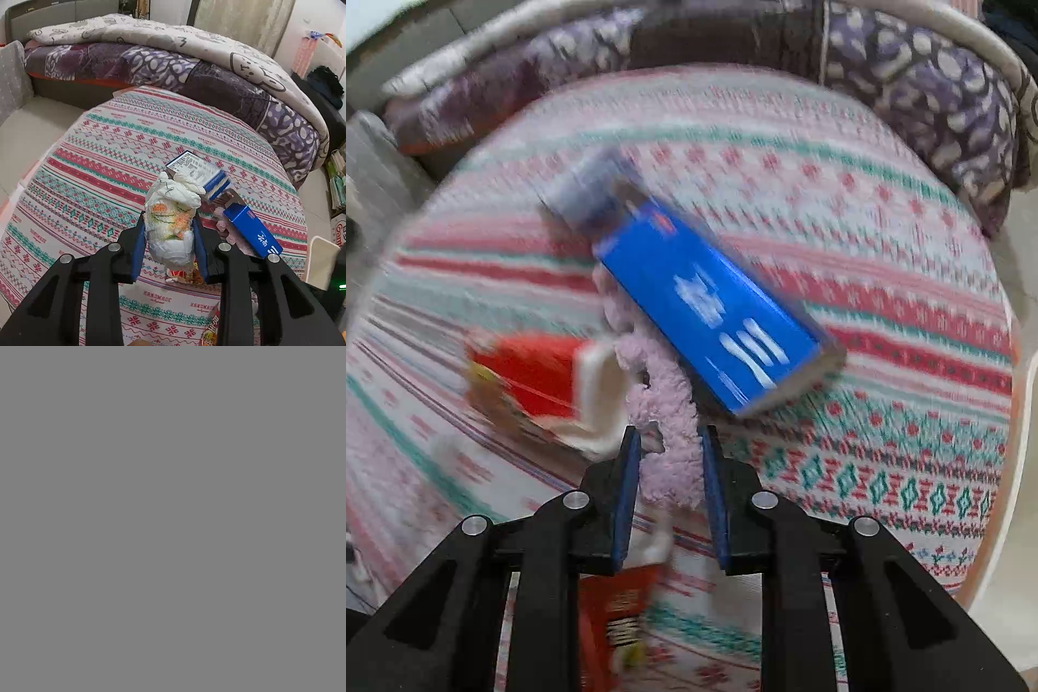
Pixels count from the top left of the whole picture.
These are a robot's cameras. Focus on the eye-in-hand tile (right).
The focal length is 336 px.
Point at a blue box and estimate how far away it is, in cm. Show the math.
Location: (711, 310)
Edge pixels: (670, 343), (750, 275)
Size in pixels = √((750 - 670)² + (343 - 275)²) = 105 px
Physical size ≈ 4.3 cm
Distance = focal length · physical size / size in pixels = 336 · 4.3 / 105 = 13.8 cm
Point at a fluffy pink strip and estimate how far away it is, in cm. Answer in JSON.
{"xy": [668, 424], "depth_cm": 13.0}
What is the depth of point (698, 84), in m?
0.282
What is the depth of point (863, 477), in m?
0.133
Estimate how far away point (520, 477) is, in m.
0.173
